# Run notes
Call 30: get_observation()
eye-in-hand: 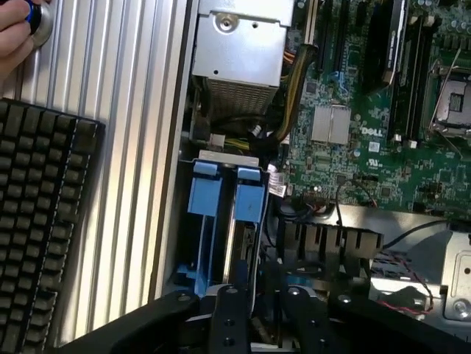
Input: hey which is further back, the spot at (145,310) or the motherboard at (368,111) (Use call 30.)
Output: motherboard at (368,111)
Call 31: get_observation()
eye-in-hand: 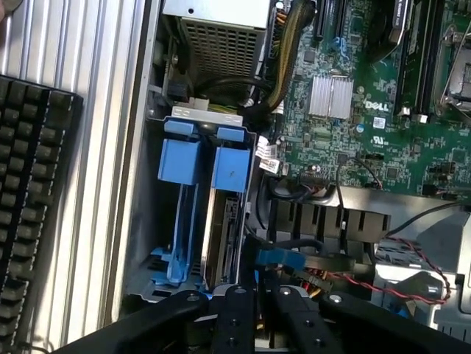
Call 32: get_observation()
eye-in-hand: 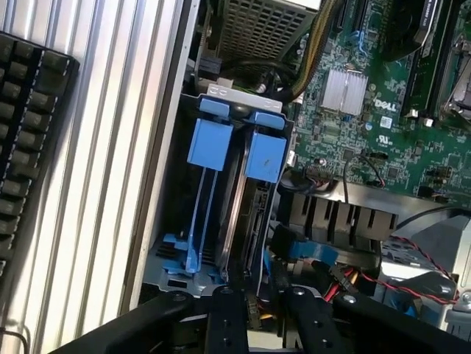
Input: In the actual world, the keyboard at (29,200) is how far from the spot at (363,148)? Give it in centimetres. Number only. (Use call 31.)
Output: 36.8
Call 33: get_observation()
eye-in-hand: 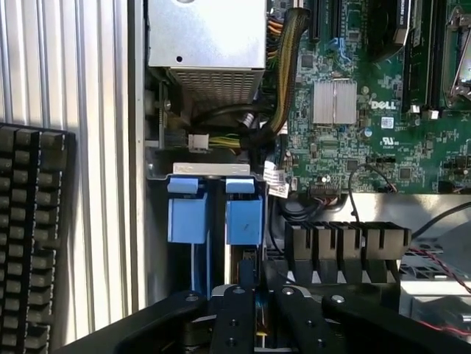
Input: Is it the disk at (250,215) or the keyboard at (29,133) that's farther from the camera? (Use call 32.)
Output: keyboard
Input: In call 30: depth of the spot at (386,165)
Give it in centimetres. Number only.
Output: 35.9
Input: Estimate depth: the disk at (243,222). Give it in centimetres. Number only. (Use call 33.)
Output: 17.1
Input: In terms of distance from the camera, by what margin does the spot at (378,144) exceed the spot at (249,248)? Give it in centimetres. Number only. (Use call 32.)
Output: 14.6
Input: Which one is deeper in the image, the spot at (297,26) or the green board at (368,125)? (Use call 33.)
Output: green board at (368,125)
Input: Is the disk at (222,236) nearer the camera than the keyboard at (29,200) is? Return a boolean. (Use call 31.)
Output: True
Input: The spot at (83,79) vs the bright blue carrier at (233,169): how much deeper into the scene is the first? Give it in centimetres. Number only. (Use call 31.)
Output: 15.5
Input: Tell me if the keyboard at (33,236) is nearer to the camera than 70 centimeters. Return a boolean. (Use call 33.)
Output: True
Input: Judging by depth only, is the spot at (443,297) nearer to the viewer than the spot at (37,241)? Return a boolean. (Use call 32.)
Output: True
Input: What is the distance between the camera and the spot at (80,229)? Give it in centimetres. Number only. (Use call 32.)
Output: 31.8
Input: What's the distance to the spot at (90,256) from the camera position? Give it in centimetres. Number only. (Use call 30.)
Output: 37.3
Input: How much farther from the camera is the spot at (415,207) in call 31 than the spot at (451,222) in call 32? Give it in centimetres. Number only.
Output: 6.5
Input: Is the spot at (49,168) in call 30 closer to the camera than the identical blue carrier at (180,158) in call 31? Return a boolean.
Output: False
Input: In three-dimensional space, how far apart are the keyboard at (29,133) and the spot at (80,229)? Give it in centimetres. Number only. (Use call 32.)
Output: 11.3
